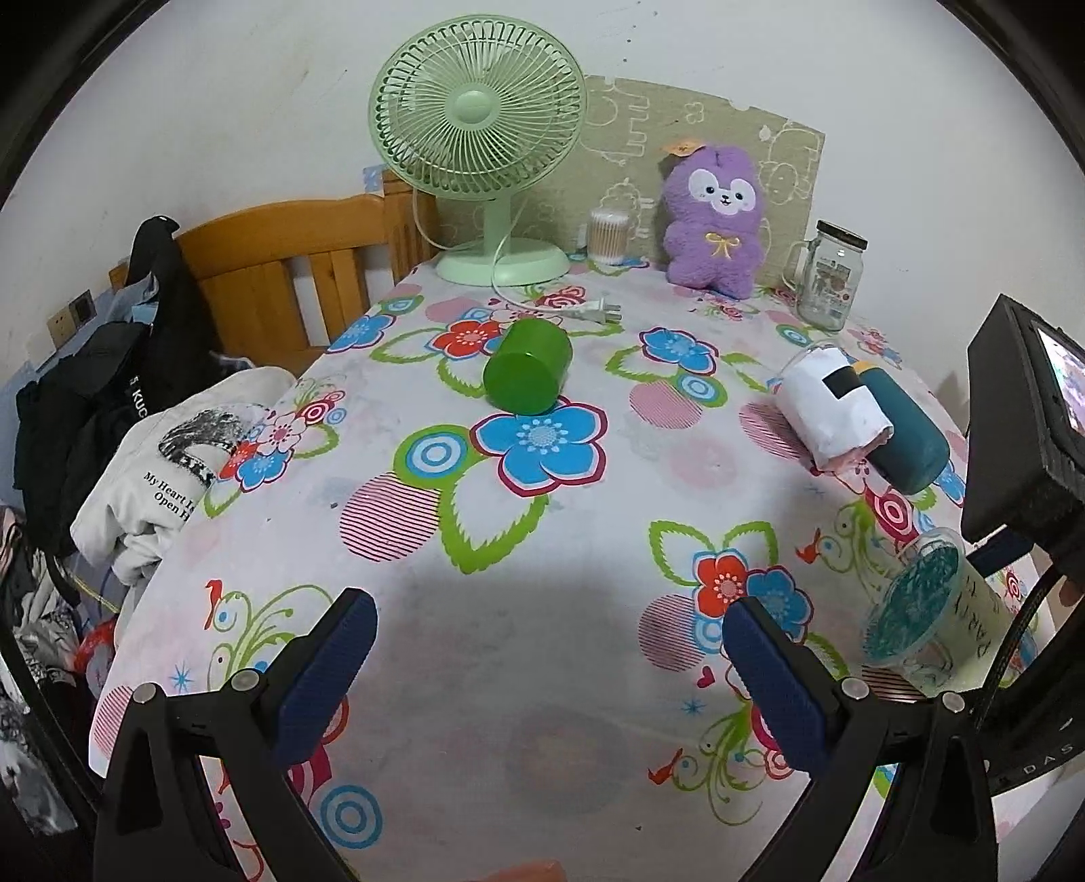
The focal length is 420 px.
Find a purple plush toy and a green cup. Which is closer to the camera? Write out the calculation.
Purple plush toy: pixel (713, 197), depth ≈ 40.9 cm
Green cup: pixel (525, 372), depth ≈ 25.2 cm
Compare the depths: 25.2 < 40.9
Answer: green cup
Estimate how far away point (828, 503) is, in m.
0.23
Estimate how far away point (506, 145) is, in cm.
31.0
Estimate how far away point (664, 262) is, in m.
0.56
